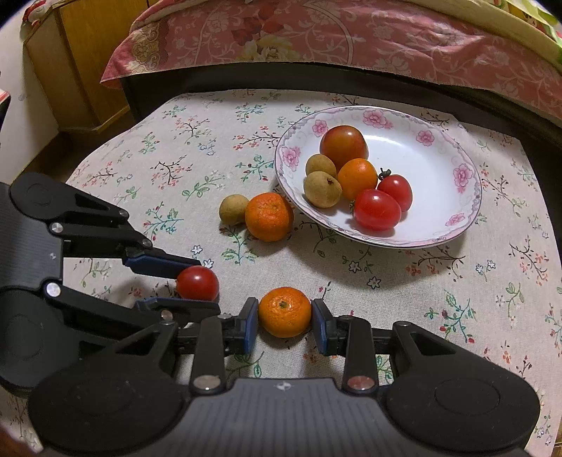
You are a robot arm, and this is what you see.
Say whether pixel (x=314, y=184) sits closer to the lens than pixel (x=107, y=98) does. Return a boolean. -> true
What's nearer the camera in this picture, pixel (x=392, y=308) or pixel (x=440, y=162)? -> pixel (x=392, y=308)
I want to know how far pixel (x=353, y=160) is from the camera. (Unit: mm) No need to be exact. -> 188 mm
Tell me: pixel (x=85, y=208) or pixel (x=386, y=147), which is nearer the camera? -> pixel (x=85, y=208)
